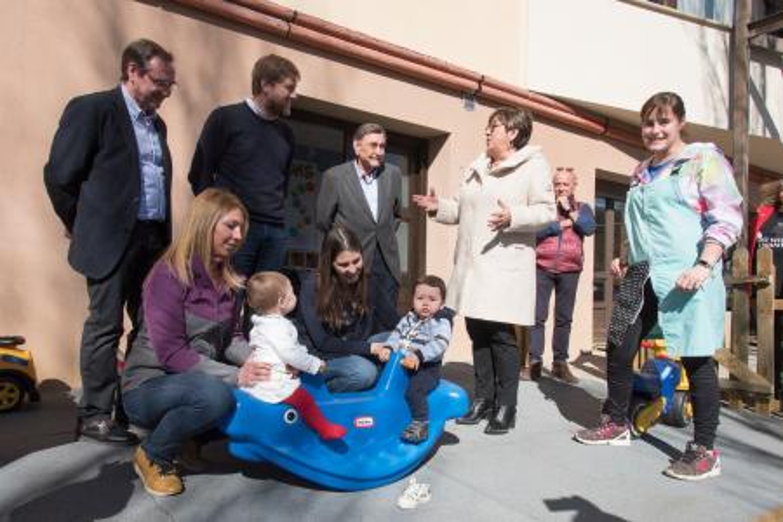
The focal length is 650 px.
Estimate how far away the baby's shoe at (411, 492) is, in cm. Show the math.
Edge pixels: (397, 498), (430, 498)
Actual span across the line of sight ≈ 13.1 cm
Apparent span = 430 − 397 = 33 px
Distance from the camera = focal length × actual span / apparent span = 650 × 13.1 / 33 = 258.0 cm
